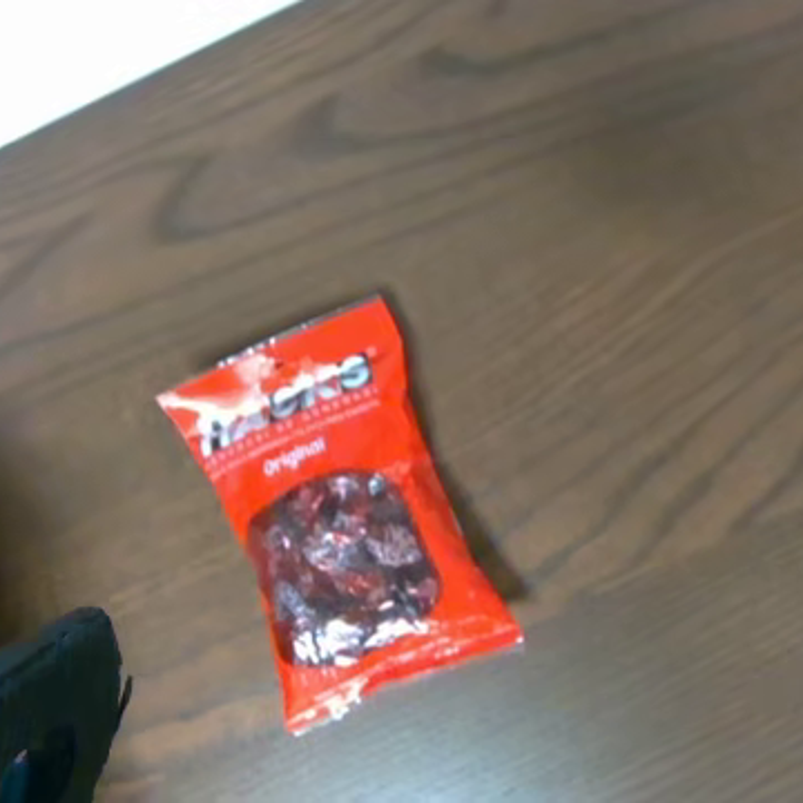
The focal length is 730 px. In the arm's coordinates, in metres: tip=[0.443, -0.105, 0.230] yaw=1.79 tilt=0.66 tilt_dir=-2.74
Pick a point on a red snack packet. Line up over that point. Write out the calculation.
Red snack packet: at (335, 536)
Going straight down, the gripper lands at: (535, 588)
Gap right in the image ≈ -0.083 m
Gap up in the image ≈ 0.023 m
Image right, in the arm's axes = (cos(yaw), sin(yaw)) = (cos(1.79), sin(1.79)) = (-0.217, 0.976)
Image up, in the arm's axes = (-sin(yaw), cos(yaw)) = (-0.976, -0.217)
Move = gap right × image right + gap up × image up = -0.083 × (-0.217, 0.976) + 0.023 × (-0.976, -0.217) = (-0.004, -0.086) m
New position = tip + move = (0.443, -0.105) + (-0.004, -0.086) = (0.439, -0.191) m
Distance to move = √((-0.004)² + (-0.086)²) = 0.086 m
Already lined up (within 0.02 m)? 0.086 ≥ 0.02, so no
